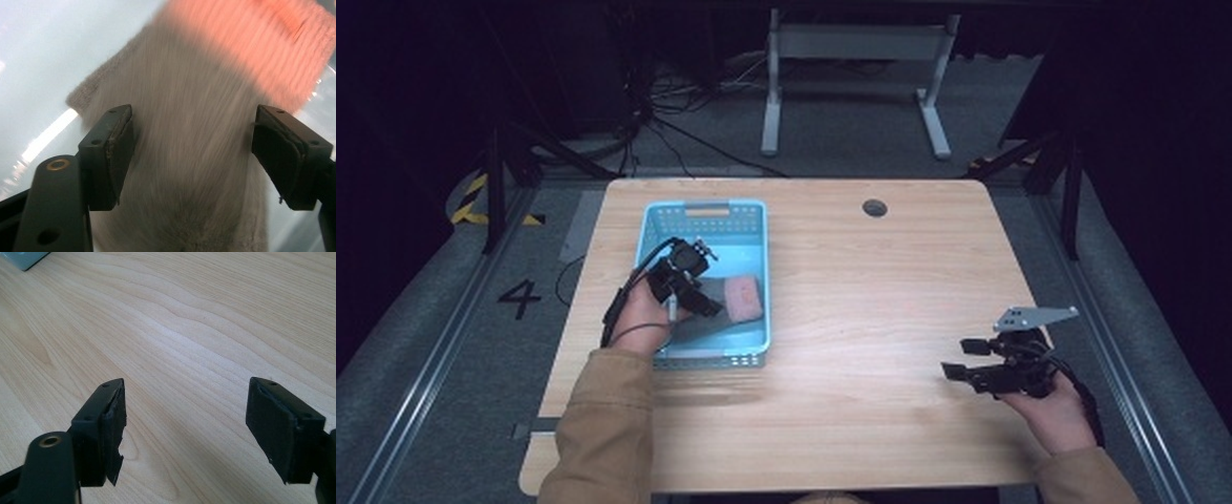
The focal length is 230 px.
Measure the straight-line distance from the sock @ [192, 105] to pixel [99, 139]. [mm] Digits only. 58
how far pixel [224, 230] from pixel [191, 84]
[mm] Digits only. 80
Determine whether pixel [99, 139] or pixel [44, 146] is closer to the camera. pixel [99, 139]
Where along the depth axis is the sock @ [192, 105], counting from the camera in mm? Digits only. 119
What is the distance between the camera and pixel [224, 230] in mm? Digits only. 120
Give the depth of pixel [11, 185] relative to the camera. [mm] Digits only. 134
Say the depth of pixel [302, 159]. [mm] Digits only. 70
